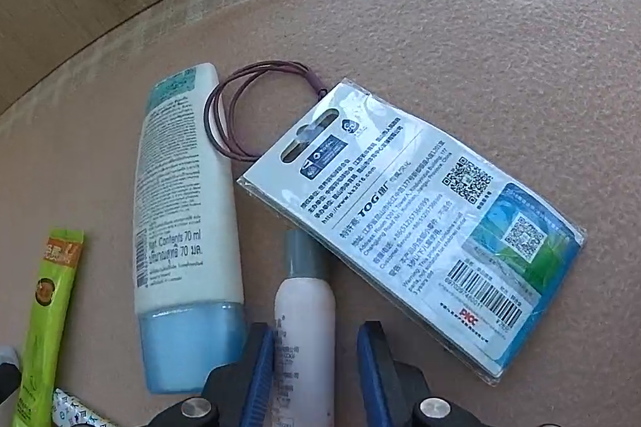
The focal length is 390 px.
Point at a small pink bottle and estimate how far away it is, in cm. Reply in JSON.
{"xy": [305, 351], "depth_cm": 11.4}
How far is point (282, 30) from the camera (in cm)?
17.2
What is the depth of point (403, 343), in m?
0.12
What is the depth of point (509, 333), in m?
0.10
